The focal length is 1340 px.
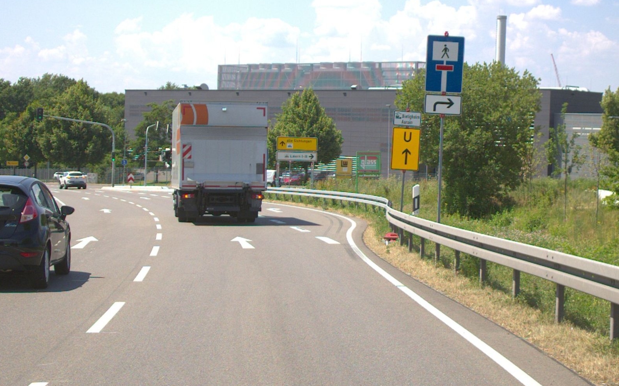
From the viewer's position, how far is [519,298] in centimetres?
1552

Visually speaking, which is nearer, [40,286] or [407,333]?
[407,333]

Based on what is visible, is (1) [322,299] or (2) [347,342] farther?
(1) [322,299]

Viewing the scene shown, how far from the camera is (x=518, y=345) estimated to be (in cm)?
1192

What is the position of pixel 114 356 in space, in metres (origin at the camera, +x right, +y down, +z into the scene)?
(-1.61, 1.35, 11.04)

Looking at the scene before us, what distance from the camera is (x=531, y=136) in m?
62.1

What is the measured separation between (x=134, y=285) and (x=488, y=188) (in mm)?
47043

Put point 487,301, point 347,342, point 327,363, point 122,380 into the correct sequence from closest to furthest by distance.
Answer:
point 122,380
point 327,363
point 347,342
point 487,301

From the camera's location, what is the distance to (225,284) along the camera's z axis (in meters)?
18.1

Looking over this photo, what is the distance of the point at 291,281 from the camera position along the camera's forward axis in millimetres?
18467

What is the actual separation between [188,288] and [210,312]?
283 cm

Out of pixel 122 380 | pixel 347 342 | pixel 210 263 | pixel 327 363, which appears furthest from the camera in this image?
pixel 210 263

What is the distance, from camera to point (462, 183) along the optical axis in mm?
65449

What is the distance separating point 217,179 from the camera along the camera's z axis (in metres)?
38.0

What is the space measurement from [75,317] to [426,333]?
3.83 meters

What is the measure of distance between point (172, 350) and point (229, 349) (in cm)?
49

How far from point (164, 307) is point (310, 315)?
175 centimetres

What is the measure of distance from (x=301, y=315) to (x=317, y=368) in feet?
12.7

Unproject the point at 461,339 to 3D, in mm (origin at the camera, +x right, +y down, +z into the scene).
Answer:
(1406, 1342, 12347)

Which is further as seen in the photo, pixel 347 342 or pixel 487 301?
pixel 487 301

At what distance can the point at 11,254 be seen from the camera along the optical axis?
15874 millimetres

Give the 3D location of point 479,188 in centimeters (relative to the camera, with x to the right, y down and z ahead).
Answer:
(813, -22, 6377)

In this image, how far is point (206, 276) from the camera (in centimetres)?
1941
